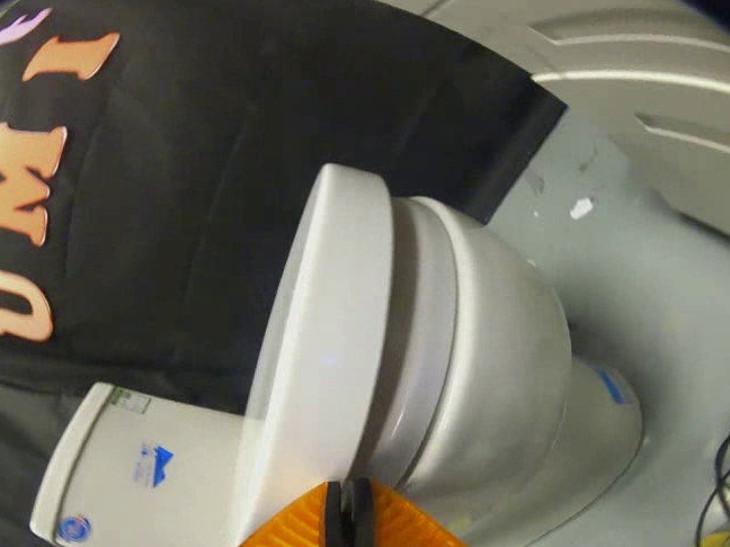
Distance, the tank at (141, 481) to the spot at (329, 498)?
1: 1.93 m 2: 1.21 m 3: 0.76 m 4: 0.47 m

4: 0.47 m

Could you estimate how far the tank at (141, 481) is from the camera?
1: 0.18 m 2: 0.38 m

2: 0.38 m

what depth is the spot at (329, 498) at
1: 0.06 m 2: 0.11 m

2: 0.11 m

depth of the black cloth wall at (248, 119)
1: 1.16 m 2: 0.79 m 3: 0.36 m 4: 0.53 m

2: 0.79 m

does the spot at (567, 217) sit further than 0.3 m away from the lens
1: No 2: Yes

2: Yes

